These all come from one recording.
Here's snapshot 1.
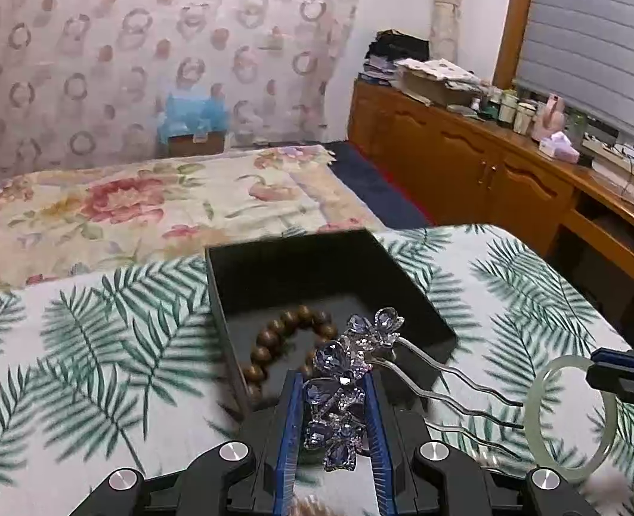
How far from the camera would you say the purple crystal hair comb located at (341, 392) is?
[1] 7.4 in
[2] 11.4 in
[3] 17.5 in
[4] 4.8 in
[4]
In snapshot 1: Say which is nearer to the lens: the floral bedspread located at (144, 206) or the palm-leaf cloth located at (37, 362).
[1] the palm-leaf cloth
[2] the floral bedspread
[1]
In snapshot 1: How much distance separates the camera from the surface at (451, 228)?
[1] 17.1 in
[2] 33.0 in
[1]
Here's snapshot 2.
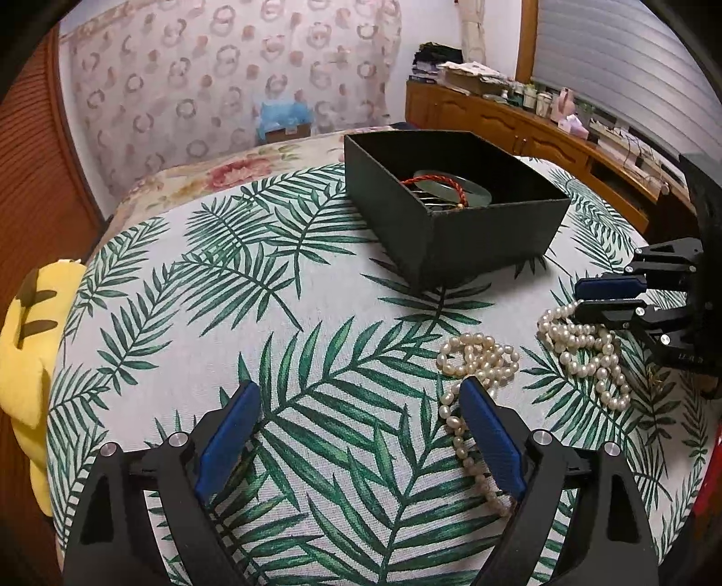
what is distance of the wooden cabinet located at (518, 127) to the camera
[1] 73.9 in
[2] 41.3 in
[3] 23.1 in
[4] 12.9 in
[2]
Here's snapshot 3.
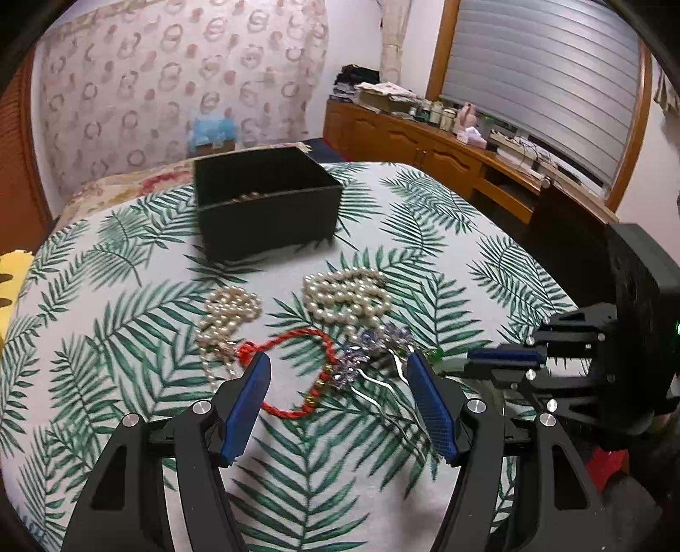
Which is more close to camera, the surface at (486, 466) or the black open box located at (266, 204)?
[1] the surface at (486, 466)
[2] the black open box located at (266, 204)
[1]
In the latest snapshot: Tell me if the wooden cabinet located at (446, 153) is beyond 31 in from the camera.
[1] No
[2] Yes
[2]
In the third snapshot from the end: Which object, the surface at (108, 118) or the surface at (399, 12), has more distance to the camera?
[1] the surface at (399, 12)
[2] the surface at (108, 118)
[1]
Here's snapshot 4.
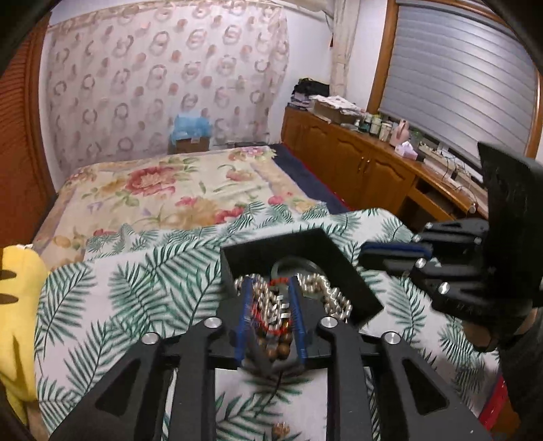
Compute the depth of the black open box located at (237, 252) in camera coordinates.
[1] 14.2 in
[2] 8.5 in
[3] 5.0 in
[2]
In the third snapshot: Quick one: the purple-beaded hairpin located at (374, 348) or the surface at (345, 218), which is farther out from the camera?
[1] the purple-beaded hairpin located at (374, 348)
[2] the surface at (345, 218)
[2]
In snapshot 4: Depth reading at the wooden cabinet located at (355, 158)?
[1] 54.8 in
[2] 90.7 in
[1]
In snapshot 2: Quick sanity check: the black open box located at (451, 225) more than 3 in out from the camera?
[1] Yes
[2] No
[1]
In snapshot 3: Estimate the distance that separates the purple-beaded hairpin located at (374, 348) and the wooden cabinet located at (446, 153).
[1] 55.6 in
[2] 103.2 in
[1]
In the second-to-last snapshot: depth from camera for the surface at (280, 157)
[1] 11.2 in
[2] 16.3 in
[1]
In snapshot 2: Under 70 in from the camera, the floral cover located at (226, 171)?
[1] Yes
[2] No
[1]
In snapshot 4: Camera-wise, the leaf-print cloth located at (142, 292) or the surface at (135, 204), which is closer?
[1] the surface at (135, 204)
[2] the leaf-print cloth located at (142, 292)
[2]
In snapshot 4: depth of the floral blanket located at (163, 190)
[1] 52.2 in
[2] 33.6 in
[2]
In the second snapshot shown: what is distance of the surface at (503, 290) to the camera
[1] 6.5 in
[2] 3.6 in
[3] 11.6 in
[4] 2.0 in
[1]
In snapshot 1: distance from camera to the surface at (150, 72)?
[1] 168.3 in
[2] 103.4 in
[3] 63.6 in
[3]
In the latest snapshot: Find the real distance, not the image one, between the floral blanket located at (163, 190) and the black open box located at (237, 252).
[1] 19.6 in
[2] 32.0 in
[2]
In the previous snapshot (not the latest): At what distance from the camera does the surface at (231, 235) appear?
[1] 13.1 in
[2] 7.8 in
[2]
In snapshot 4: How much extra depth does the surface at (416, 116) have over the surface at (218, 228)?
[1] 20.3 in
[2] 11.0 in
[1]
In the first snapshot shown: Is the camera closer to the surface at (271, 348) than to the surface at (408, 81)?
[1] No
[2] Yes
[2]
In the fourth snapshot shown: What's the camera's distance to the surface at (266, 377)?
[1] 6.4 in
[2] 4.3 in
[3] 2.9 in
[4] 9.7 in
[1]
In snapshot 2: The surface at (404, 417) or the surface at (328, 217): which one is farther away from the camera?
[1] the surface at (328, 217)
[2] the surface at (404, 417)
[1]
